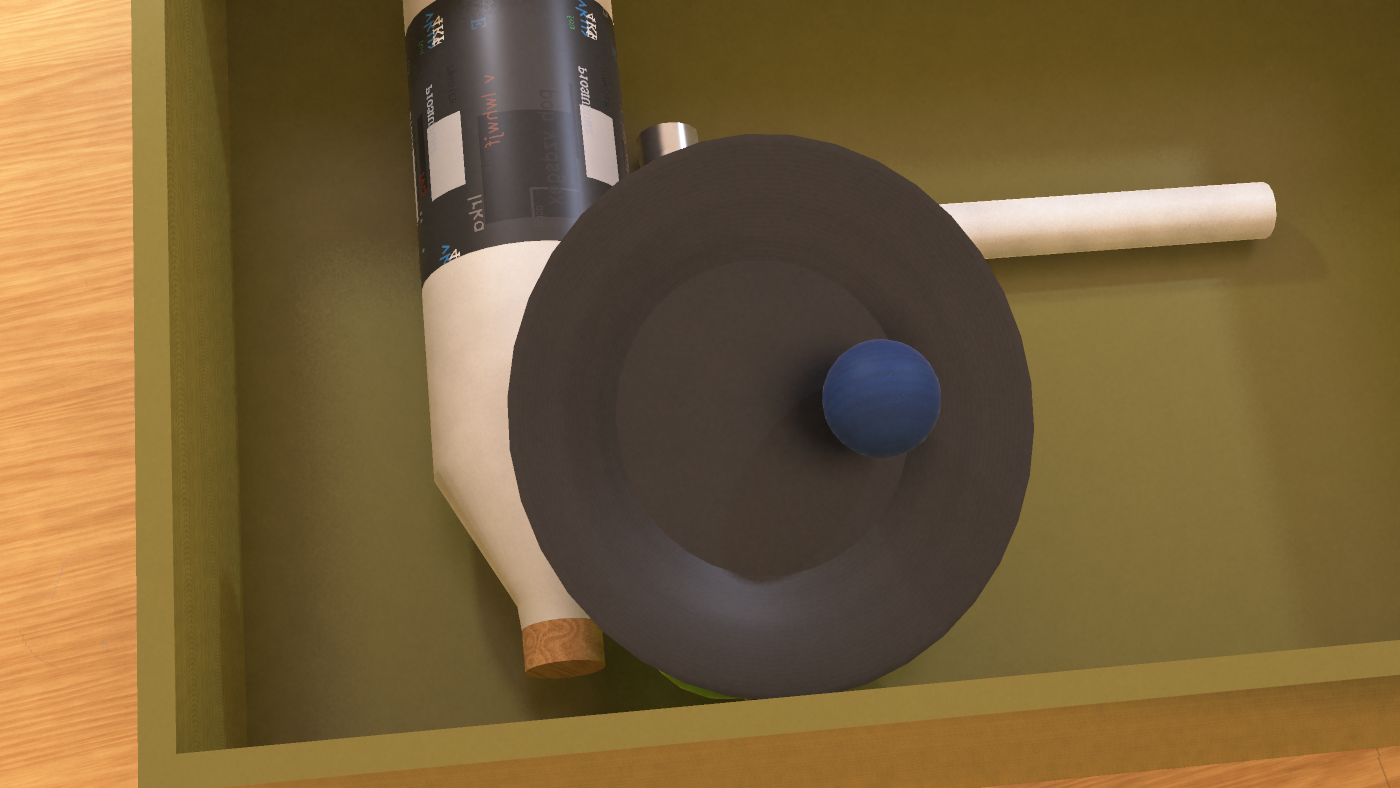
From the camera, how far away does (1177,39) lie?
2.891ft

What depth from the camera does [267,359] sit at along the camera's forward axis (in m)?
0.785

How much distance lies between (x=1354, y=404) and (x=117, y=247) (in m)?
0.536

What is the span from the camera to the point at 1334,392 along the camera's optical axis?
82.5cm

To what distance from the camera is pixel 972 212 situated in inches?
31.93

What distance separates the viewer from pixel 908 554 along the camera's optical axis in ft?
2.290

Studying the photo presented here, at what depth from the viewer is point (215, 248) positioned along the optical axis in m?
0.742

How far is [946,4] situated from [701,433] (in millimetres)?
299

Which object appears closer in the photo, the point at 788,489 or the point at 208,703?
the point at 208,703

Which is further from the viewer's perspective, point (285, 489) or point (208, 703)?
point (285, 489)

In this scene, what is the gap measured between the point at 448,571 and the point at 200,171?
18.4cm

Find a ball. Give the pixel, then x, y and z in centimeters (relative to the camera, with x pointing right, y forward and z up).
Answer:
(881,398), at (6.3, 66.1, -0.2)

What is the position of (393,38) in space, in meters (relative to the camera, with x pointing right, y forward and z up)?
(-0.137, 0.844, 0.159)

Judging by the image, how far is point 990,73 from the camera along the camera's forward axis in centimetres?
86.6

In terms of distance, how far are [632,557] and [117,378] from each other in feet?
0.836

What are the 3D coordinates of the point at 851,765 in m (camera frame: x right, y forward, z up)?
(0.053, 0.659, -0.129)

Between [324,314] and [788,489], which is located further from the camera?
[324,314]

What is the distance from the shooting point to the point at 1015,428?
0.708 m
